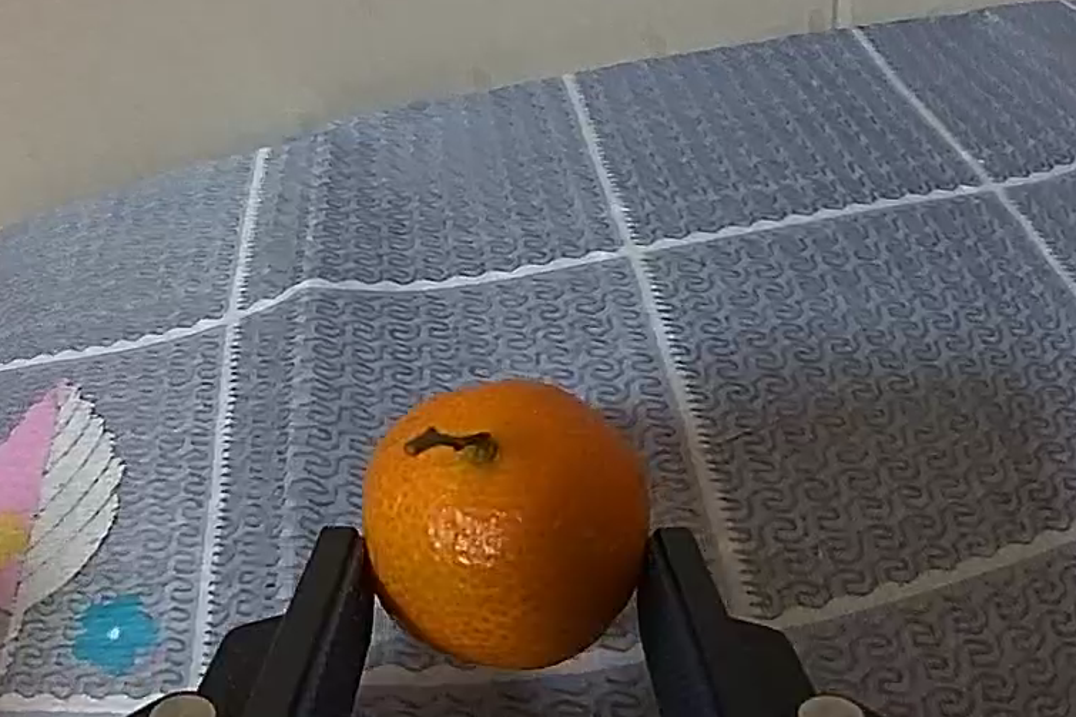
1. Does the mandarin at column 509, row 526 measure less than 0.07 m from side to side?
Yes.
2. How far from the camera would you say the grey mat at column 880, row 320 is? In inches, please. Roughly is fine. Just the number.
7
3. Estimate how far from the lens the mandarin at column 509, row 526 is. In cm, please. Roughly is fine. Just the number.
10
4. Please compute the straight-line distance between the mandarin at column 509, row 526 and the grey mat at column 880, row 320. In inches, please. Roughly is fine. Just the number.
5
